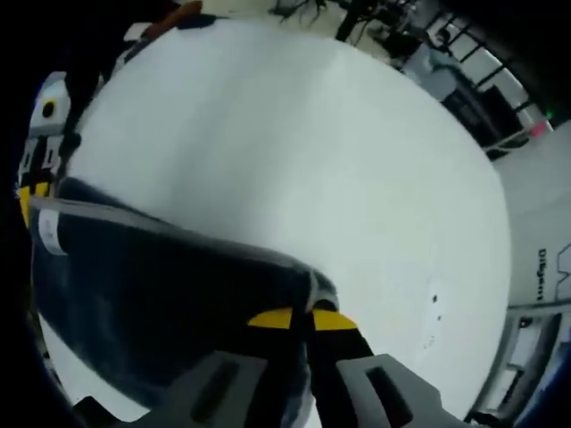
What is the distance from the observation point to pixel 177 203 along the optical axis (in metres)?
0.119

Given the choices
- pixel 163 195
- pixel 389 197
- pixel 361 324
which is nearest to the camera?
pixel 163 195

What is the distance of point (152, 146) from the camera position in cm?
11.8

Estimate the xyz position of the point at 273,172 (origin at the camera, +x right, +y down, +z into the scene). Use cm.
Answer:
(-1.8, -3.8, 14.1)

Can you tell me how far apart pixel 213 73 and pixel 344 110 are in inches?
5.90

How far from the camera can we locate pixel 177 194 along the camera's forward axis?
0.120 m

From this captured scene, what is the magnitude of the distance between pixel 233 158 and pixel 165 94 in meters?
0.119

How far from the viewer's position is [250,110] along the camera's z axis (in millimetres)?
145

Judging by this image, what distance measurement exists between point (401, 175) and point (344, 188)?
7.7 cm

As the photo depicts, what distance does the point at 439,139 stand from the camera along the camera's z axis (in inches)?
8.66

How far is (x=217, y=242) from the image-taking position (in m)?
0.122

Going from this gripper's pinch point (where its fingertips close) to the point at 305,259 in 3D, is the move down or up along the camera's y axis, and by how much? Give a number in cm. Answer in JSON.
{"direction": "up", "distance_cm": 2.8}

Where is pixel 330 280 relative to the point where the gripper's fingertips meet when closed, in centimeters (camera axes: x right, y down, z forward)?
(1.5, -1.1, 1.0)

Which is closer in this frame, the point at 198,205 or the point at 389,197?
the point at 198,205

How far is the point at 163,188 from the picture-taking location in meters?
0.117

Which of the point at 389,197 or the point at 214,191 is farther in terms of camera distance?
the point at 389,197

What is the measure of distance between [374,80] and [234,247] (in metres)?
0.285

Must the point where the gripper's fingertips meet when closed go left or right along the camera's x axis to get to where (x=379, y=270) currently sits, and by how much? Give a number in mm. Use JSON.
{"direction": "right", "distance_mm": 61}

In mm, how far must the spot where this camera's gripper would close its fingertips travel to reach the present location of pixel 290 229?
53

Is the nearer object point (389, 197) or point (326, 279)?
point (326, 279)

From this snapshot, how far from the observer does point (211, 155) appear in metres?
0.131

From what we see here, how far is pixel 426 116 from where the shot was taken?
8.76 inches

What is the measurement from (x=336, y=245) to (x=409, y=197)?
104 millimetres

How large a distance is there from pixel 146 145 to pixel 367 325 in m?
0.250

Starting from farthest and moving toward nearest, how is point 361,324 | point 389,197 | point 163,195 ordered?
point 389,197, point 361,324, point 163,195

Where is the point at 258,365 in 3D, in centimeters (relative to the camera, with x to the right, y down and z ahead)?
(-1.4, 5.3, 5.4)

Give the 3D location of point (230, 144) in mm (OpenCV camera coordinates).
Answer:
(-53, -62, 136)
